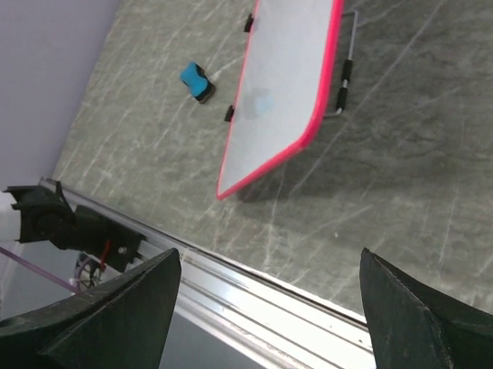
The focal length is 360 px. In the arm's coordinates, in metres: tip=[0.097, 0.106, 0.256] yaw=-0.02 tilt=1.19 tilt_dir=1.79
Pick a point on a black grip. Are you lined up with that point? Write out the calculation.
Black grip: at (347, 69)
Where the gripper would land if lowered straight down: (407, 285)
Offset right in the picture ≈ -0.049 m
Offset up in the picture ≈ 0.269 m
Picture right, in the arm's axes = (cos(yaw), sin(yaw)) = (cos(-0.02), sin(-0.02)) = (1.000, -0.020)
Picture up, in the arm's axes = (-sin(yaw), cos(yaw)) = (0.020, 1.000)
Move = offset right · picture right + offset up · picture up = -0.049 · (1.000, -0.020) + 0.269 · (0.020, 1.000) = (-0.044, 0.270) m
Target = tip + move = (0.097, 0.106) + (-0.044, 0.270) = (0.053, 0.376) m
Distance to move = √((-0.044)² + 0.270²) = 0.274 m
Lined up (within 0.02 m)? 0.274 ≥ 0.02, so no
